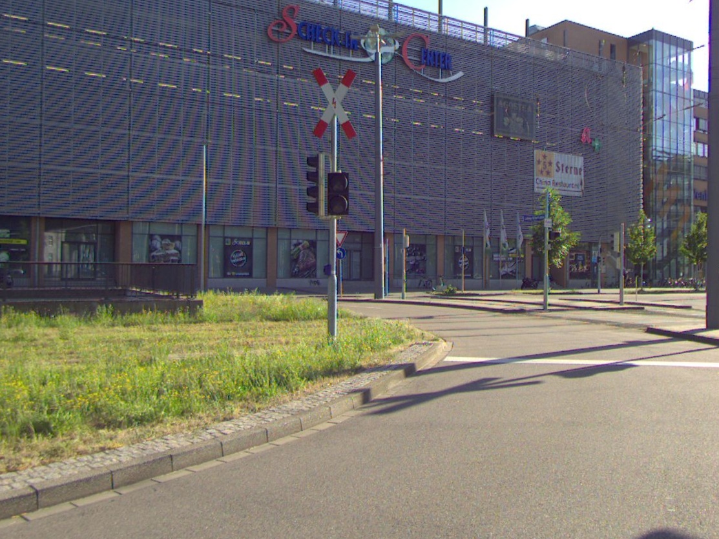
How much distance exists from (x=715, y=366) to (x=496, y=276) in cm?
4807

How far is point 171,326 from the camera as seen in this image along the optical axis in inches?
600

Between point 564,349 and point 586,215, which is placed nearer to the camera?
point 564,349

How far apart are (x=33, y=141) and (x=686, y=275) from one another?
69612 millimetres

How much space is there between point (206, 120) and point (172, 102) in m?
2.60

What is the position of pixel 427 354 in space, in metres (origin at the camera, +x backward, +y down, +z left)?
(-10.78, 1.36, -1.16)

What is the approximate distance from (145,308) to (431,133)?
42.0m

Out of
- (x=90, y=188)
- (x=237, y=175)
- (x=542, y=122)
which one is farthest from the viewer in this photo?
(x=542, y=122)

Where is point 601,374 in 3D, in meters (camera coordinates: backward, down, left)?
(-8.88, 1.40, -3.37)

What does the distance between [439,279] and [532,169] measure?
2004cm

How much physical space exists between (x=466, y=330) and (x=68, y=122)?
35.2 m

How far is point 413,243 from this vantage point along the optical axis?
55.4 m

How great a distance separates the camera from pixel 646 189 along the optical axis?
7722 centimetres

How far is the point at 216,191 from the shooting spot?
4621 centimetres

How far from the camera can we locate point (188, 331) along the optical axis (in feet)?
45.5

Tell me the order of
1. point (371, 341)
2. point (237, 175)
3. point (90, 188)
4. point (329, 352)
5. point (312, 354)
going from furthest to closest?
point (237, 175)
point (90, 188)
point (371, 341)
point (312, 354)
point (329, 352)

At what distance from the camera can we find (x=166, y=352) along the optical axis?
1028 centimetres

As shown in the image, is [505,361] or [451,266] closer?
[505,361]

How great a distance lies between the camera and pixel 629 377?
8.64 meters

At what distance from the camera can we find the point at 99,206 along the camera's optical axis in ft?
138

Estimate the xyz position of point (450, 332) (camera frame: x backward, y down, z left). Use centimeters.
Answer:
(-1466, 138, -209)

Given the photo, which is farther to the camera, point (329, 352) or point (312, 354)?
point (312, 354)

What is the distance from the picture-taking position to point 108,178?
139ft
